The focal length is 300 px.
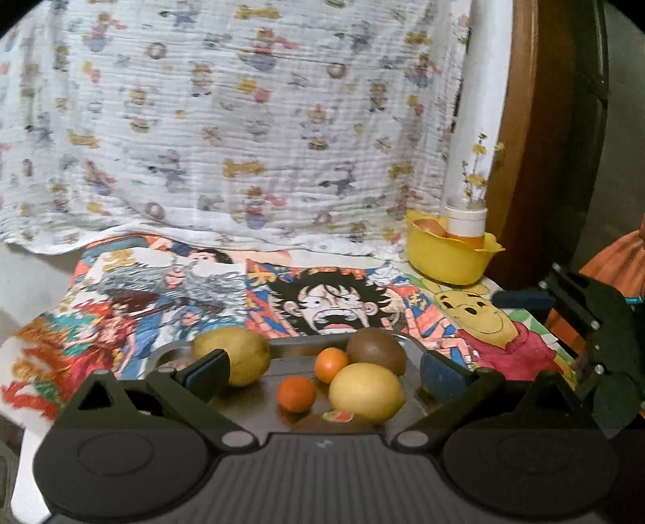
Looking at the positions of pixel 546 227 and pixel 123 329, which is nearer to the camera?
pixel 123 329

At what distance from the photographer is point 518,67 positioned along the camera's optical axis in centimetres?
43.0

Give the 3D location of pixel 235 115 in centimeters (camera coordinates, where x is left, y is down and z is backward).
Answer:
(14.8, -26.7, -42.1)

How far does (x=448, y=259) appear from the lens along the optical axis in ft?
1.669

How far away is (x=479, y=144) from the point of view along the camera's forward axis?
1.761 feet

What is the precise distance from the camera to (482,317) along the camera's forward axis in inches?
18.03

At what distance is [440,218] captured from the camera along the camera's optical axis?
65.9cm

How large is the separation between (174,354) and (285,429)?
0.133 m

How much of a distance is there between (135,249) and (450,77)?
0.699m

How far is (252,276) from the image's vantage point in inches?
17.39

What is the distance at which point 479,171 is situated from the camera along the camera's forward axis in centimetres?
54.2

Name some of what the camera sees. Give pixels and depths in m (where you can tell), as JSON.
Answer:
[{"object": "large yellow fruit", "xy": [366, 390], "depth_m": 0.222}, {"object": "yellow-green pear", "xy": [236, 355]}, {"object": "white jar", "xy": [465, 219], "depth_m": 0.488}, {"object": "cartoon-printed mat", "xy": [331, 300], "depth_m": 0.426}, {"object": "metal tray", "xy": [409, 343]}, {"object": "brown kiwi", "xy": [376, 350], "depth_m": 0.277}]

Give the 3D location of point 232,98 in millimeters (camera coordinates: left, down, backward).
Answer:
(151, -293, -405)

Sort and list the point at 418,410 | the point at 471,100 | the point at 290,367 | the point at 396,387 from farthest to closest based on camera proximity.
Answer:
1. the point at 471,100
2. the point at 290,367
3. the point at 418,410
4. the point at 396,387

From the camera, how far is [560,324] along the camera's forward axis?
59.4cm

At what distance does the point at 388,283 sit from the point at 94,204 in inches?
21.68

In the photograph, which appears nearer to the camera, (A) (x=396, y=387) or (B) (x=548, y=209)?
(A) (x=396, y=387)

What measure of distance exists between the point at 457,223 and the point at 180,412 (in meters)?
0.534
